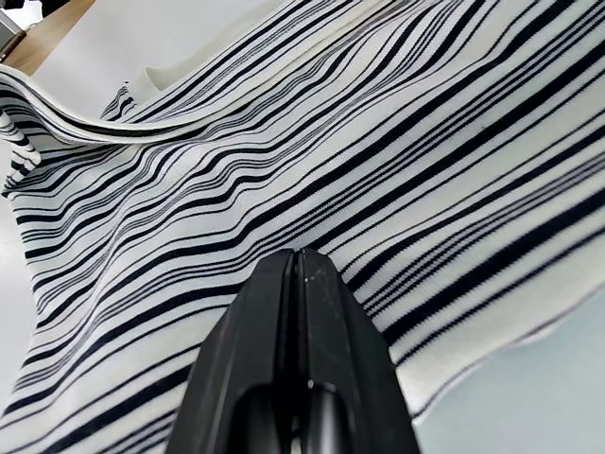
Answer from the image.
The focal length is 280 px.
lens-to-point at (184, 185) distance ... 13.6 centimeters.
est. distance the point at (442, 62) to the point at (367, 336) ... 10.8 centimeters.
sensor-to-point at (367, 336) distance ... 6.0 centimeters.
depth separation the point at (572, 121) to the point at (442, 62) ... 2.3 centimeters.
